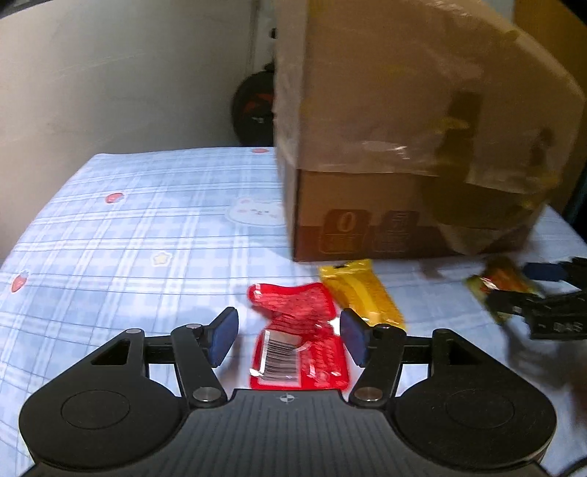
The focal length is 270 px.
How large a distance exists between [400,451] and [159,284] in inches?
8.43

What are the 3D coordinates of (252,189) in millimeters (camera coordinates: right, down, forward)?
(-46, -76, 327)

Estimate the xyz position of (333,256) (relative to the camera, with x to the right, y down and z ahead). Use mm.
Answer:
(37, 4, 237)

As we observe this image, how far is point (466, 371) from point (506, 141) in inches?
7.78

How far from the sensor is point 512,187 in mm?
184

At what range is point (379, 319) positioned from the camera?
0.176m

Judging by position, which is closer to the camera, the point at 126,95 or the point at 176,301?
the point at 176,301

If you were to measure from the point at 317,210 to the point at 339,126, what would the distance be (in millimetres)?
67

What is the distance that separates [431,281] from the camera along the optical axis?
0.226 m

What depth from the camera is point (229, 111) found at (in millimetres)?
1319

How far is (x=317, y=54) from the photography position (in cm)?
12.5

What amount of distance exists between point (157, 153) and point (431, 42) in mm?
434

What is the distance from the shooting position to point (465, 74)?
12.6cm

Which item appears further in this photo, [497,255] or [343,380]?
[497,255]

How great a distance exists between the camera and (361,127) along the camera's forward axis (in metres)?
0.159

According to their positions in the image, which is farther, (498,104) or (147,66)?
(147,66)

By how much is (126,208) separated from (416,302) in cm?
32.6

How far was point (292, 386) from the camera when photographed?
0.437 ft

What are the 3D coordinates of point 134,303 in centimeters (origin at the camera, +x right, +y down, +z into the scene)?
(-12.5, 4.1, 19.3)

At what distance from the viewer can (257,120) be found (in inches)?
47.35

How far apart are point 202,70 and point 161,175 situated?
3.409ft

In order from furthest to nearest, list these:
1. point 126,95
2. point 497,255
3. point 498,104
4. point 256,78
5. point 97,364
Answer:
point 256,78
point 126,95
point 497,255
point 498,104
point 97,364

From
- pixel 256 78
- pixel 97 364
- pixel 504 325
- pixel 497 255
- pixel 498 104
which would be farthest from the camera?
pixel 256 78
